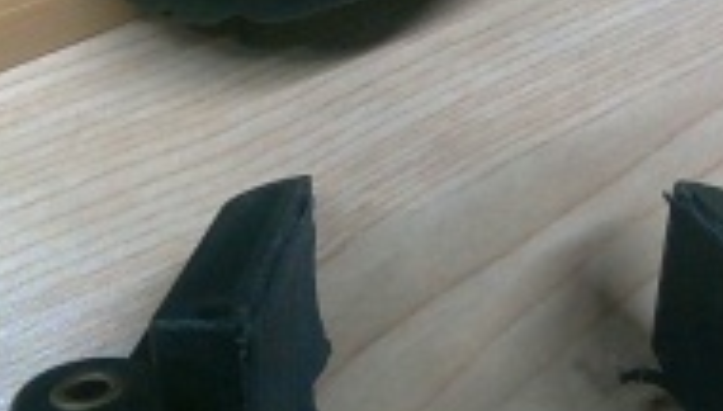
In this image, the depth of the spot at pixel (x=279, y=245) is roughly 8 cm.
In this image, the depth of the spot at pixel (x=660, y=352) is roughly 10 cm.
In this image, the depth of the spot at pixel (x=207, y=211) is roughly 12 cm.
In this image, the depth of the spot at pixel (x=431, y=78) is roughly 13 cm.
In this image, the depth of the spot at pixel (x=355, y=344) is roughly 11 cm.
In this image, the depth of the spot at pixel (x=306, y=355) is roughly 9 cm.
